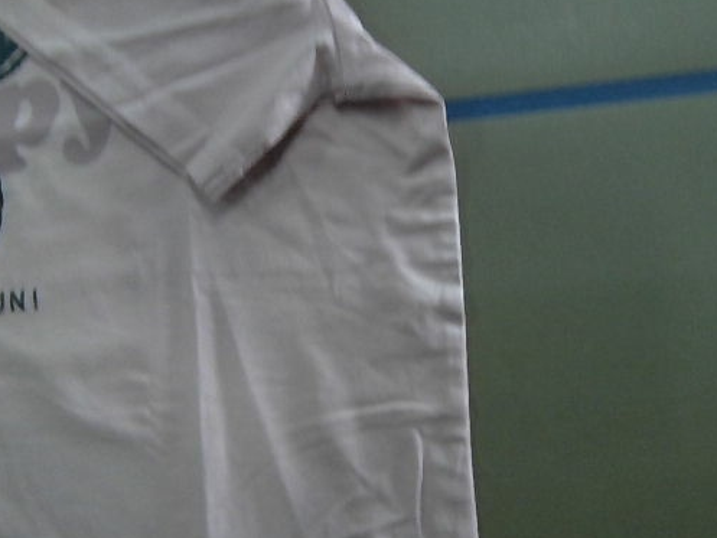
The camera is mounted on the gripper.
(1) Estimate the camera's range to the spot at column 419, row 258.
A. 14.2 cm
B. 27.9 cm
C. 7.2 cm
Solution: B
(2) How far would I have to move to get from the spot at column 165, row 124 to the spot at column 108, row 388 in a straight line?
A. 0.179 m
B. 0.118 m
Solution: B
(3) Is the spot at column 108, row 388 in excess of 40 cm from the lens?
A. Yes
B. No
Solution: B
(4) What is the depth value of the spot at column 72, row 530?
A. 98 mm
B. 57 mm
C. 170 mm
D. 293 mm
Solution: D
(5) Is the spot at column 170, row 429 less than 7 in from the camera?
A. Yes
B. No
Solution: B
